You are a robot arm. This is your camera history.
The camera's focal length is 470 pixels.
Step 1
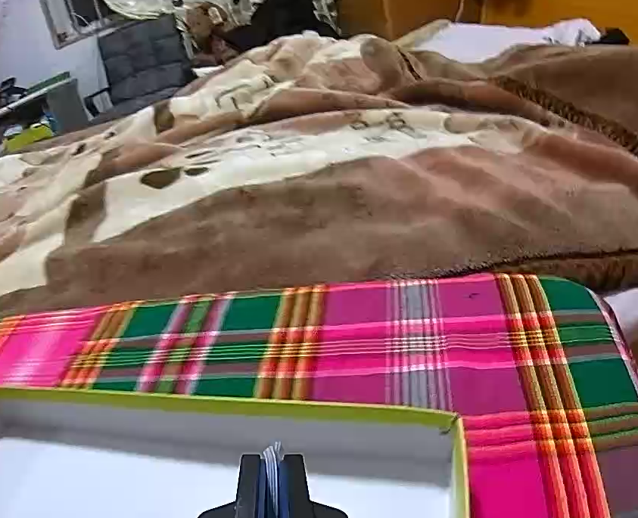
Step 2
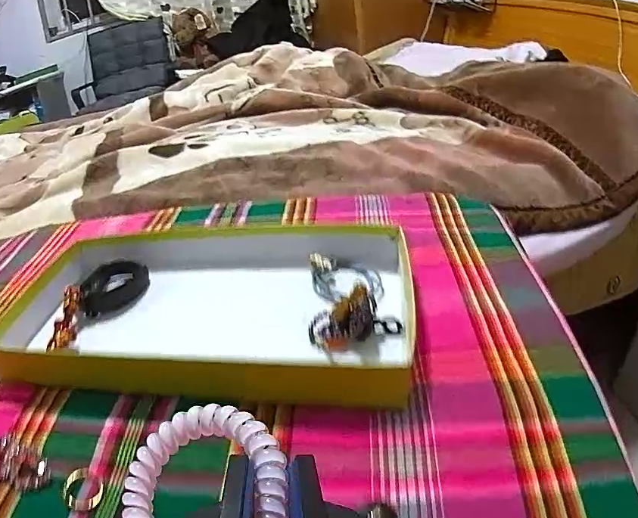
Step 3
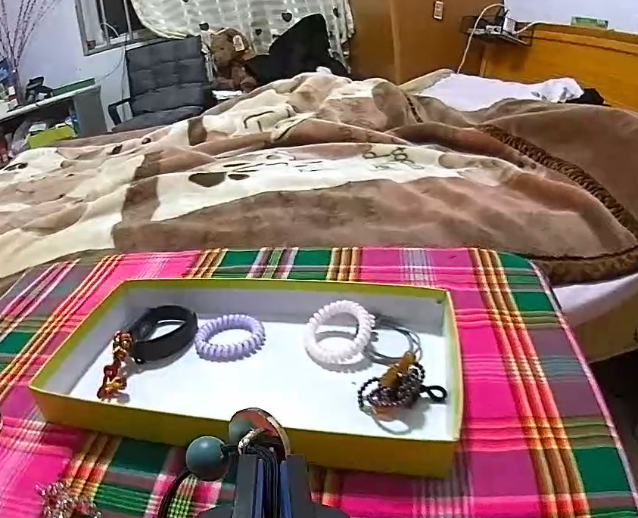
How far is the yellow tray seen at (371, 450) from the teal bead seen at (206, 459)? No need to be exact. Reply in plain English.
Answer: That's roughly 13 centimeters.
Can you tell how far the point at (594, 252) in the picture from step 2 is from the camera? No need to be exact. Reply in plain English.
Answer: 67 centimeters, roughly.
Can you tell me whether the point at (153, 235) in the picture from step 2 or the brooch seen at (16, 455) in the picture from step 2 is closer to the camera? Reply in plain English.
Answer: The nearer one is the brooch seen at (16, 455) in the picture from step 2.
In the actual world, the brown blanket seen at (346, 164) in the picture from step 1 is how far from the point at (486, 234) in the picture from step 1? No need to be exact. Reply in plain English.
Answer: Straight line: 27 centimeters.
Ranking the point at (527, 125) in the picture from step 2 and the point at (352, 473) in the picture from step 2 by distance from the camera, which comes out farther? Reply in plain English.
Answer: My answer is the point at (527, 125) in the picture from step 2.
